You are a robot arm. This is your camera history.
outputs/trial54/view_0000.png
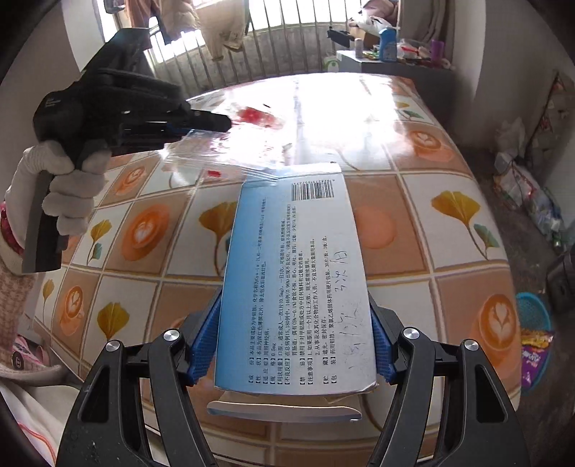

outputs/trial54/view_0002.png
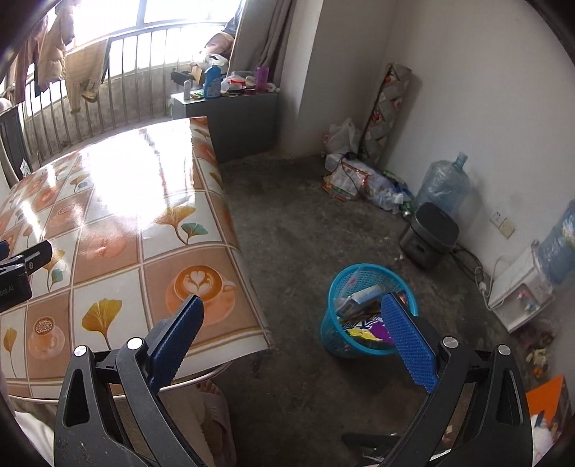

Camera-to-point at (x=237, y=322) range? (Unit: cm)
About 17.4 centimeters.

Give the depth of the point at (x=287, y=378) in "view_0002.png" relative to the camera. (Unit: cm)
Around 54.4 centimeters.

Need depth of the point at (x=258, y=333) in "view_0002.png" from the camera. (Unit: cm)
Close to 17.8 centimeters.

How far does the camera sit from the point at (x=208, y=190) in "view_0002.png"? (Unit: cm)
Estimated at 29.3 centimeters.

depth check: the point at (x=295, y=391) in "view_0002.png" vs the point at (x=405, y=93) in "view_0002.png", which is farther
Farther: the point at (x=405, y=93) in "view_0002.png"

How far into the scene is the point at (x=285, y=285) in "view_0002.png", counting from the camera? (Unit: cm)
About 75.7 centimeters.

